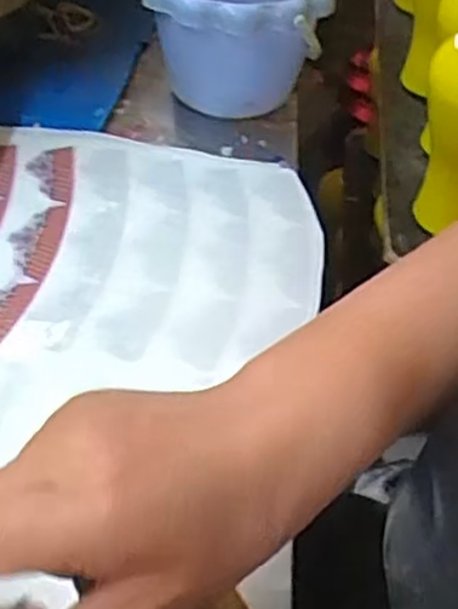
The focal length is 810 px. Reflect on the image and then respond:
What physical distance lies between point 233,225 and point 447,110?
0.622ft

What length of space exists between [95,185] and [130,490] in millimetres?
388

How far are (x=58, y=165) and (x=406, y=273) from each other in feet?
1.08

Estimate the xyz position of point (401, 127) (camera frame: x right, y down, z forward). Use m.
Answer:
(0.178, -0.182, 0.821)

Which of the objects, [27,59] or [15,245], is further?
[27,59]

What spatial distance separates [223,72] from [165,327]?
9.40 inches

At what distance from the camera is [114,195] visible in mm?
588

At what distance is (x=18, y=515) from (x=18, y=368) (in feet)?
0.79

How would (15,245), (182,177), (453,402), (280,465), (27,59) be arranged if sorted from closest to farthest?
(280,465), (453,402), (15,245), (182,177), (27,59)

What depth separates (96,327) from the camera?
1.618ft

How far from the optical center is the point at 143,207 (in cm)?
57.5

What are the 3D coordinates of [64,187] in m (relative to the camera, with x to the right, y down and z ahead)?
(-0.121, -0.087, 0.589)

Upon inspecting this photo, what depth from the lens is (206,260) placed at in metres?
0.54

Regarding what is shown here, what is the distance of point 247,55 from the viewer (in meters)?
0.61

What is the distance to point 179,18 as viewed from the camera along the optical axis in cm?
59.0

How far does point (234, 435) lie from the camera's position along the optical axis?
27.1 centimetres

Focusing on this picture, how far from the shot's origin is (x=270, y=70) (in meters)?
0.64

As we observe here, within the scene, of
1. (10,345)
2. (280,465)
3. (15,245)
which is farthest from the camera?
(15,245)

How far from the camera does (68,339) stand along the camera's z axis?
1.591ft

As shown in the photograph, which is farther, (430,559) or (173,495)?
(430,559)

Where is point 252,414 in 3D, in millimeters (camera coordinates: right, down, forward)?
(8, 39, 285)

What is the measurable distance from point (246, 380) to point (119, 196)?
311 mm

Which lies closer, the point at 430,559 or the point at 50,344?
the point at 430,559
